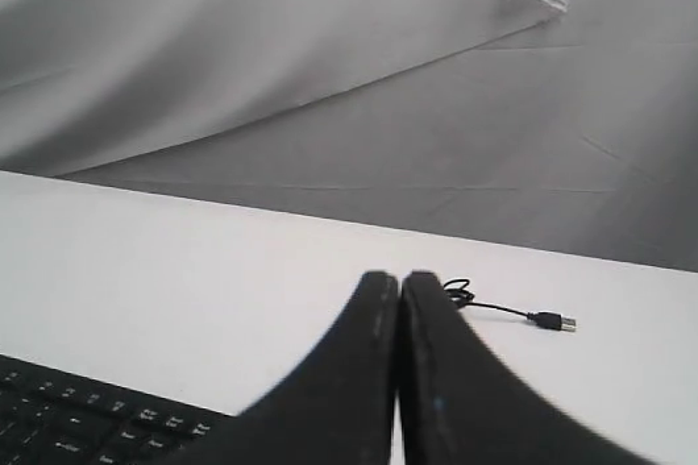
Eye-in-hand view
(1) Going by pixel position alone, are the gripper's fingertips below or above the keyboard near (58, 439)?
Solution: above
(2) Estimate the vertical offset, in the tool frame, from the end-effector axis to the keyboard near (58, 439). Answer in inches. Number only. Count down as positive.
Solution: 8.0
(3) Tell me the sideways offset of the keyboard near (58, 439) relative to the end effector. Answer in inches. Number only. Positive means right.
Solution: -7.5
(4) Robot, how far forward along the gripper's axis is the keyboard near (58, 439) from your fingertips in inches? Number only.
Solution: 8.0
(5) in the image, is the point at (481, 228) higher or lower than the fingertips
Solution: higher
